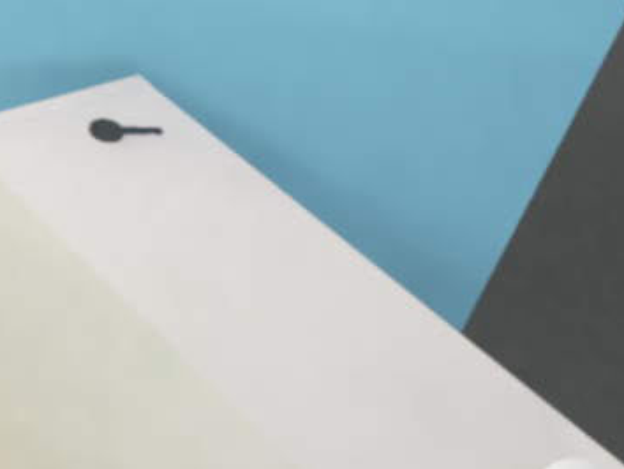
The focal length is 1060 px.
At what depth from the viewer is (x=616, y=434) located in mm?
2492

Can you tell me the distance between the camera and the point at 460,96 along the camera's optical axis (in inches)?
37.39

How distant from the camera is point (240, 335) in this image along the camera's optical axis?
620 mm

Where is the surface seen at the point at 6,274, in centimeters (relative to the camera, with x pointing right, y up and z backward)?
(-20.8, -2.6, -70.3)

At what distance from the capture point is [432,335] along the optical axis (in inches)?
26.33

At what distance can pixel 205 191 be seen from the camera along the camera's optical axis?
722 millimetres

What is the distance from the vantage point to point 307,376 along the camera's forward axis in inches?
23.96

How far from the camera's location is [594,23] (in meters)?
0.93

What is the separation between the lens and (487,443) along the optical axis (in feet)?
1.99

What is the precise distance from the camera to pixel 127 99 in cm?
78.5
